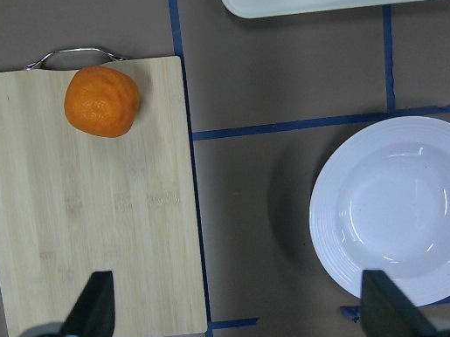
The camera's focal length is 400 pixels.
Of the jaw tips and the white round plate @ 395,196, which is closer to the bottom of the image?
the jaw tips

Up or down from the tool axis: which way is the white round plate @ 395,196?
down

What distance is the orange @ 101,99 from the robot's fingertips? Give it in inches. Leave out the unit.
10.7

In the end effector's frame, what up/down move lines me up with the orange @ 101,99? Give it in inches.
2.7 up

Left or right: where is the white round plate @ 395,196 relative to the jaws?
right

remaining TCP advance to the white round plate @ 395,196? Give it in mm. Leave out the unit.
315

